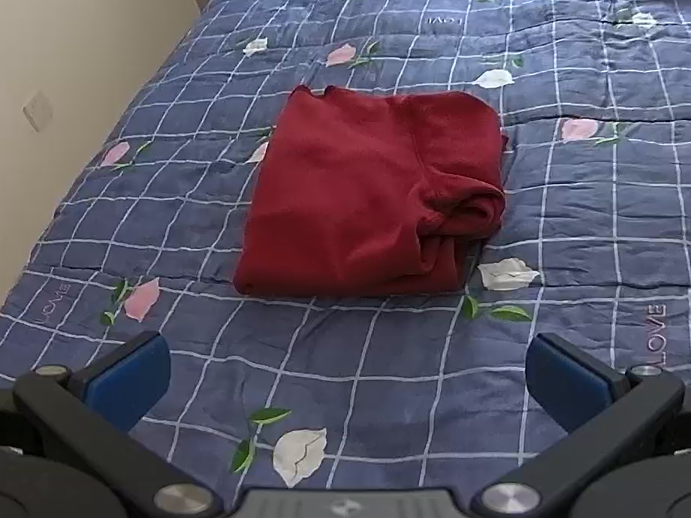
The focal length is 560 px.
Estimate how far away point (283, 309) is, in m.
0.511
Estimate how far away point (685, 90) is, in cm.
58.2
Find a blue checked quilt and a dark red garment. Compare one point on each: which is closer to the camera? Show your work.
Blue checked quilt: pixel (682, 215), depth ≈ 46.5 cm
Dark red garment: pixel (373, 191), depth ≈ 52.4 cm
Comparison: 46.5 < 52.4
Closer to the camera: blue checked quilt
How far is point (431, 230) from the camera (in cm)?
47.3
